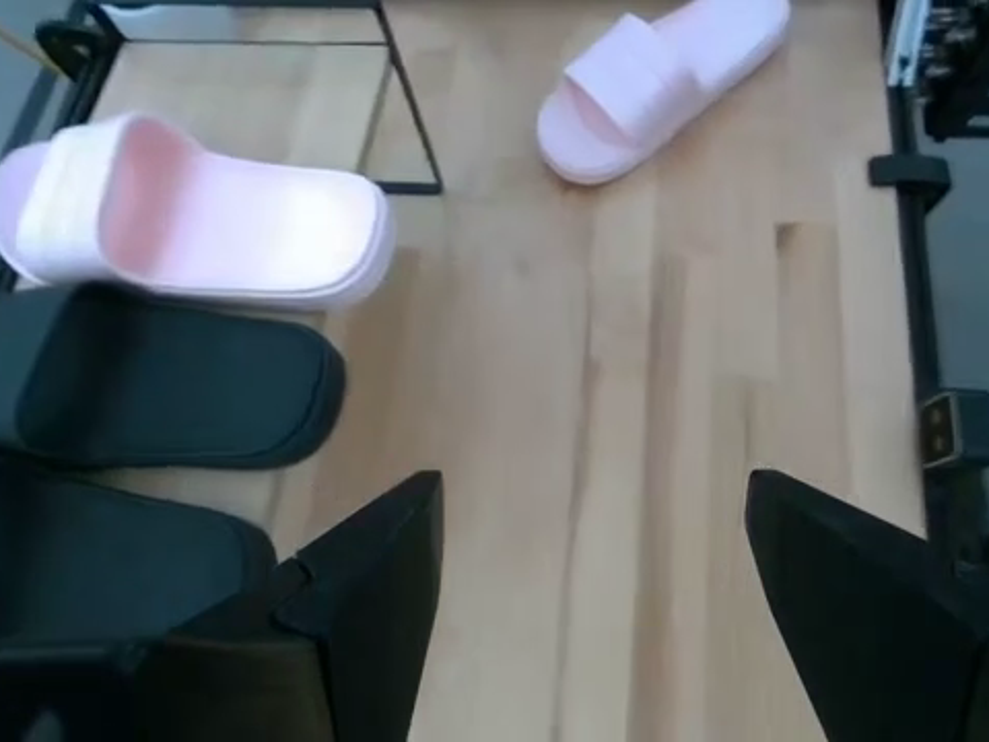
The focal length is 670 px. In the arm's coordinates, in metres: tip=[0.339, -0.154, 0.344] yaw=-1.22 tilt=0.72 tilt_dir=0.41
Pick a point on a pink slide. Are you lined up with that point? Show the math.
Pink slide: pixel (124, 207)
Where the gripper would land if it went straight down: (580, 603)
Gap right in the image ~ -0.237 m
Gap up in the image ~ 0.190 m
Image right, in the arm's axes = (cos(yaw), sin(yaw)) = (cos(-1.22), sin(-1.22)) = (0.344, -0.939)
Image up, in the arm's axes = (-sin(yaw), cos(yaw)) = (0.939, 0.344)
Move = gap right * image right + gap up * image up = -0.237 * (0.344, -0.939) + 0.190 * (0.939, 0.344) = (0.097, 0.288) m
Goal = tip + move = (0.339, -0.154) + (0.097, 0.288) = (0.436, 0.134) m
Distance to move = sqrt(0.097**2 + 0.288**2) = 0.304 m
Lined up (within 0.02 m)? 0.304 >= 0.02, so no
